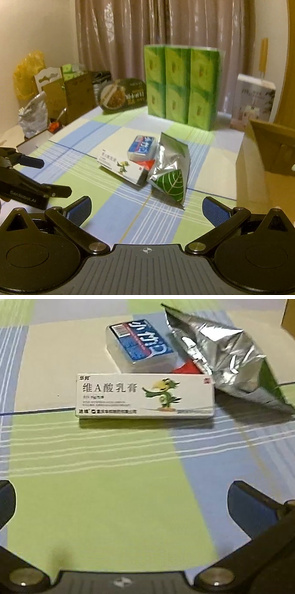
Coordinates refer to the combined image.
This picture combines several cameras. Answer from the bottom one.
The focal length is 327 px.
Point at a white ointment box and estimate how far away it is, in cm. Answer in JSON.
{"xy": [146, 401], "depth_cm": 28.1}
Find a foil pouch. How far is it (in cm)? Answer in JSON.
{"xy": [229, 365], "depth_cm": 30.4}
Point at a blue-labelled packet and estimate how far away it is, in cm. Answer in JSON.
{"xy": [140, 343], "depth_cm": 33.5}
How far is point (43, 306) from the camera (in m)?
0.461
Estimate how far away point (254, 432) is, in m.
0.289
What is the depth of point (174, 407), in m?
0.281
